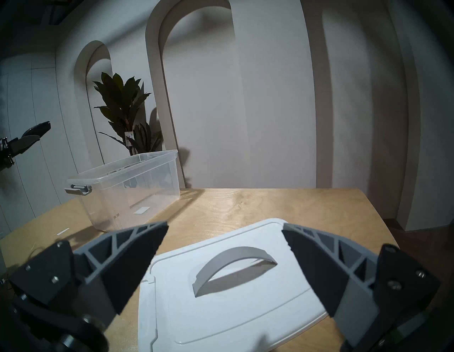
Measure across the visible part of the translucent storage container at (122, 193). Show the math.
True size ≈ 26.8 cm
Opposite edges: (84, 206), (177, 176)
Size in the image = sqrt((177 - 84)^2 + (206 - 176)^2) = 98 px
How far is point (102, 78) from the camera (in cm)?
116.3
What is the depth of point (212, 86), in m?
1.477
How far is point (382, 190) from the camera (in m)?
1.269
